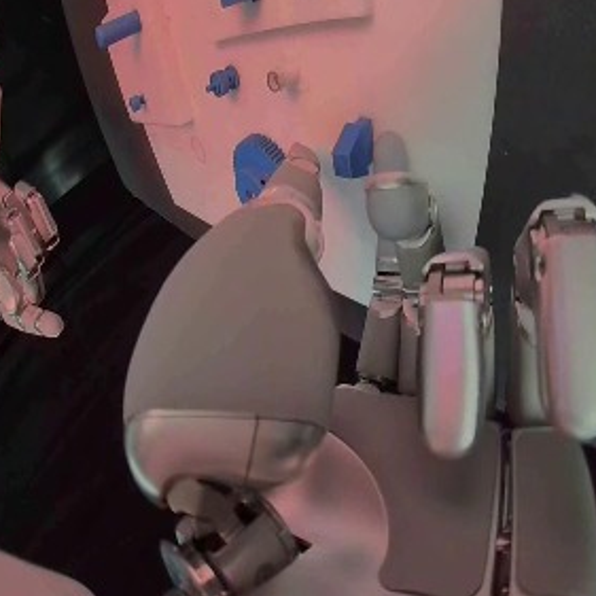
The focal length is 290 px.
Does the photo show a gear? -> yes
